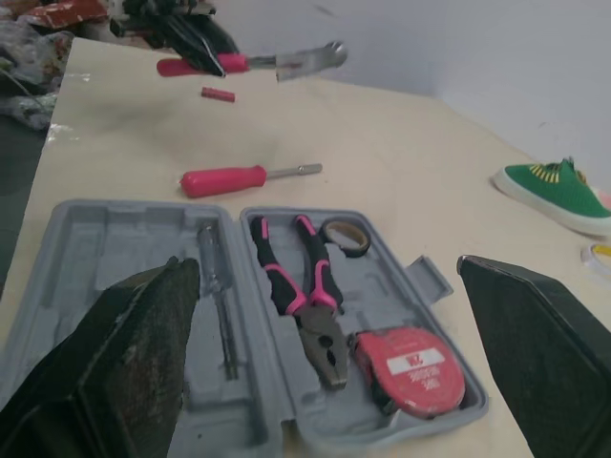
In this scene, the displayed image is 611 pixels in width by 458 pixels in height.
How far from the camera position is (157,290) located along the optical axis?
7.3 cm

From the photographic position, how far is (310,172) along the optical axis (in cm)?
42.6

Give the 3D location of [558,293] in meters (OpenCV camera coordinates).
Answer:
(0.047, 0.012, 0.069)

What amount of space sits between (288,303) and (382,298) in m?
0.075

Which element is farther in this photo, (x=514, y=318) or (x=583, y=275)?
(x=583, y=275)

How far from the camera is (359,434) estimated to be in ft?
0.616

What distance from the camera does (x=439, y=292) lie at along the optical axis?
272 mm

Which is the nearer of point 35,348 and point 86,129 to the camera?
point 35,348

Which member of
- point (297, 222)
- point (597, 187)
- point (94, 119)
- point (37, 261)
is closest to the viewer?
point (37, 261)

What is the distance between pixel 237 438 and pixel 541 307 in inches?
6.05

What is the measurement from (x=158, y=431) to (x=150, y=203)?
0.237 meters

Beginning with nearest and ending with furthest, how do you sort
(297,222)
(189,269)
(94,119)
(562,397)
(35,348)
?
(562,397) → (189,269) → (35,348) → (297,222) → (94,119)

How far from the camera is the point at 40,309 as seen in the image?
0.194 metres

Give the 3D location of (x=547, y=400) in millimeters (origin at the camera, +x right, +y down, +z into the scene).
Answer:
(42, 30, 66)

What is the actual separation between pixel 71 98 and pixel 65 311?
324 millimetres

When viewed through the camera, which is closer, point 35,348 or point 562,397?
point 562,397

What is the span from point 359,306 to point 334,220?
9.6cm

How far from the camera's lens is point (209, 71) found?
32.9cm

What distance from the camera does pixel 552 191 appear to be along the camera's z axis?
0.506 metres

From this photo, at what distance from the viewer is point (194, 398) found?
0.597ft

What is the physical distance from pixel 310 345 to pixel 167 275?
0.512 feet

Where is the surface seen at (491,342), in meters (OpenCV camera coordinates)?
(0.042, 0.026, 0.086)

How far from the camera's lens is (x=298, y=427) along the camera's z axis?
0.591 ft
